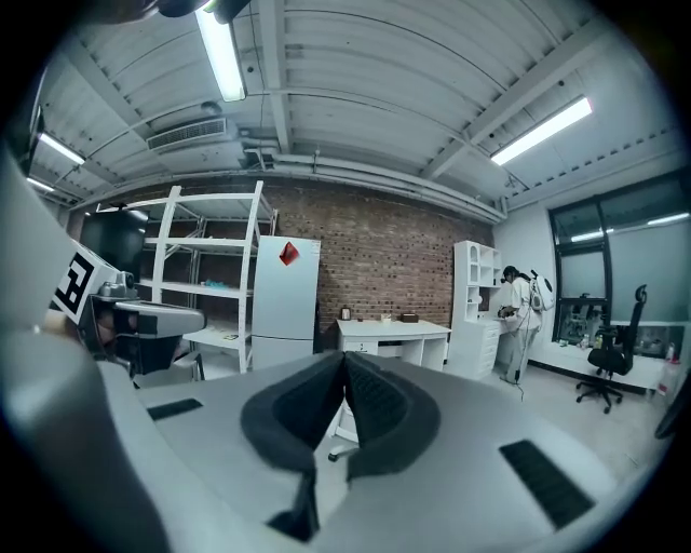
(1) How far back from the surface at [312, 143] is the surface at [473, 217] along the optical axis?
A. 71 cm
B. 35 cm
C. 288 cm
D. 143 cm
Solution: A. 71 cm
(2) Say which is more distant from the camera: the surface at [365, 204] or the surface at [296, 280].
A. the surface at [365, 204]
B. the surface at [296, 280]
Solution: A. the surface at [365, 204]
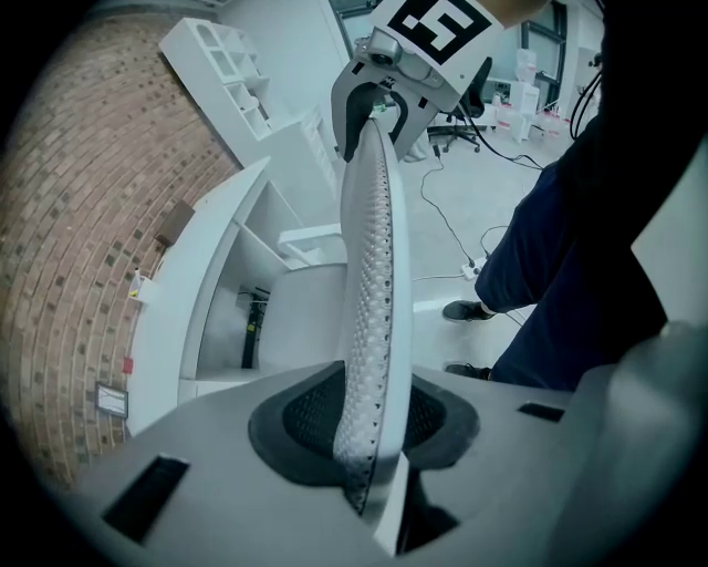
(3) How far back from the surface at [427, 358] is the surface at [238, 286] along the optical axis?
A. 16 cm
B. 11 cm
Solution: A. 16 cm
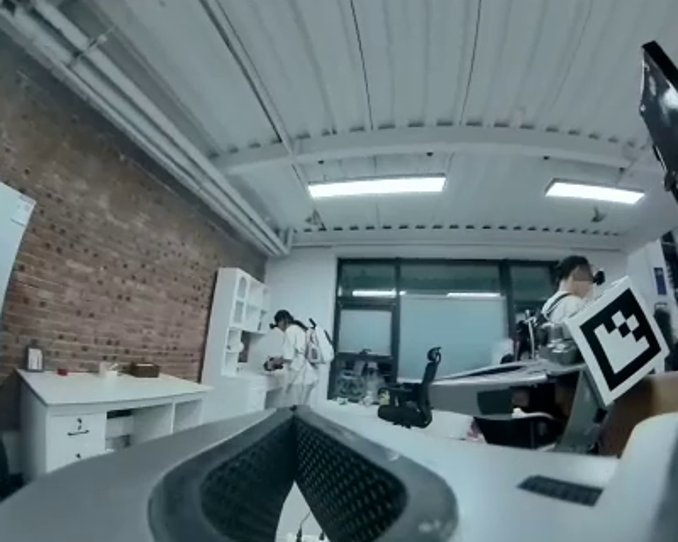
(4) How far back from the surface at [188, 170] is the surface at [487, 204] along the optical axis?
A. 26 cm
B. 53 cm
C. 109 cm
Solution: C. 109 cm
